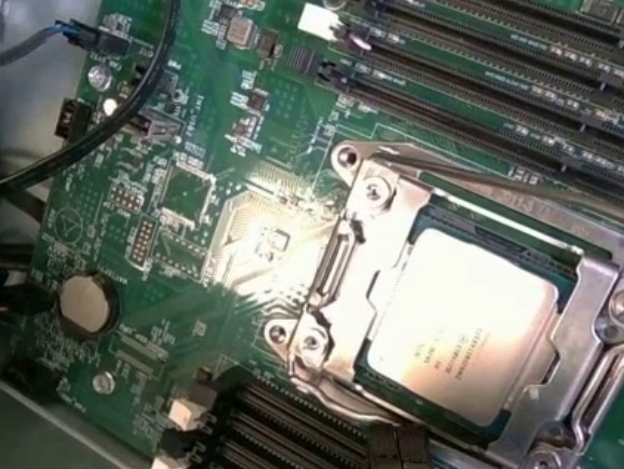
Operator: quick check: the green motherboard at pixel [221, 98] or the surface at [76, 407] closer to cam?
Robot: green motherboard at pixel [221, 98]
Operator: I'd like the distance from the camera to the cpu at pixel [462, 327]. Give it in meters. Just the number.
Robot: 0.145
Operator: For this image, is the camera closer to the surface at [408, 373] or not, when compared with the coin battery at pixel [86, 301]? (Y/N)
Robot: Y
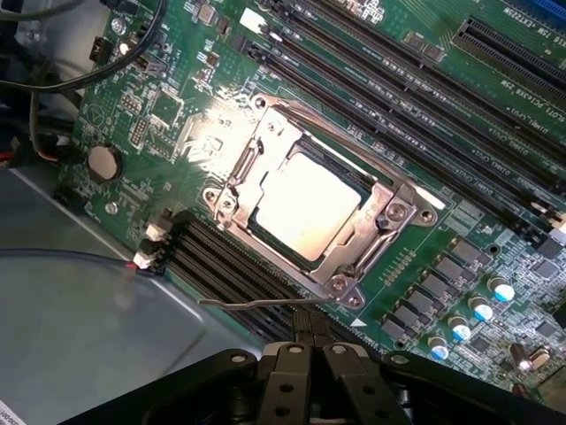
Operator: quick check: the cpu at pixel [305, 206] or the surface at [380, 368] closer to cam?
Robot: surface at [380, 368]
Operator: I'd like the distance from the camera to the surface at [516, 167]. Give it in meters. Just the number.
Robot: 0.143
